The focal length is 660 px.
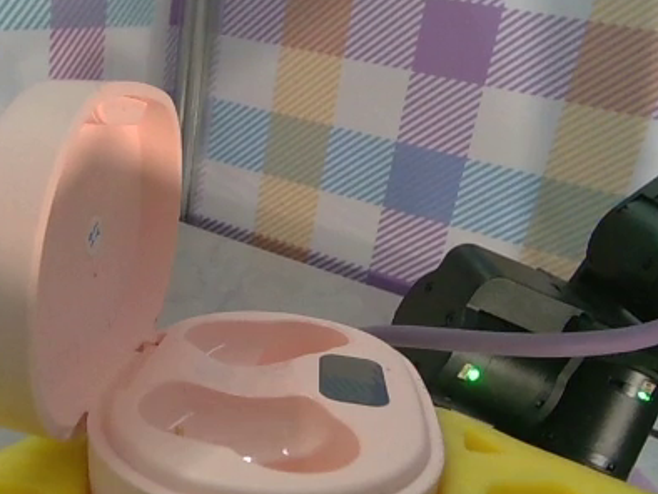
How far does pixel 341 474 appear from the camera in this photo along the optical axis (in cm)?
7.1

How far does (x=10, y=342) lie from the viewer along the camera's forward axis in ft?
0.21

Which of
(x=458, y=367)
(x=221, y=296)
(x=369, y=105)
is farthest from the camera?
(x=369, y=105)

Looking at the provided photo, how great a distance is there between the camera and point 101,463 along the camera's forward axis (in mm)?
72

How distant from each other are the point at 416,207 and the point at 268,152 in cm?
21.6

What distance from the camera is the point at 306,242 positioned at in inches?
36.05

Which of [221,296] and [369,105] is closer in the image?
[221,296]

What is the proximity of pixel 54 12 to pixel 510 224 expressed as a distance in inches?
22.35

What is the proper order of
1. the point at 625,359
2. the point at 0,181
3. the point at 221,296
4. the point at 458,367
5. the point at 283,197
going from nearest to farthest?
the point at 0,181 < the point at 458,367 < the point at 625,359 < the point at 221,296 < the point at 283,197

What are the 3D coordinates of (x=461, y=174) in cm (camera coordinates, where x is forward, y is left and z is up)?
(81.3, -15.9, 8.9)

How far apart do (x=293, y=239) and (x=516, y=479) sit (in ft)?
2.78

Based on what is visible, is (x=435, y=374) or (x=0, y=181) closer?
(x=0, y=181)

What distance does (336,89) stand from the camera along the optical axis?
2.740ft

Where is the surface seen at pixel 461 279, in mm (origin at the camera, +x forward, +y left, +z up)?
(287, -56, -13)

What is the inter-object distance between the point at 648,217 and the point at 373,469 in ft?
0.92

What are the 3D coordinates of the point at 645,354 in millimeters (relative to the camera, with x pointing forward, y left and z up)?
(294, -133, -45)

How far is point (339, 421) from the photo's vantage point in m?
0.08

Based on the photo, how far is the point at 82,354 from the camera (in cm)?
8.5

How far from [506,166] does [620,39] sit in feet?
0.58

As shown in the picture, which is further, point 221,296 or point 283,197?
point 283,197

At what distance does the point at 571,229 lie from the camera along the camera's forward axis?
2.582 feet

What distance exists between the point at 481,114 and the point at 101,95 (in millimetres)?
749

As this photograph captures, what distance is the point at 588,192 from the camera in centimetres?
76.9
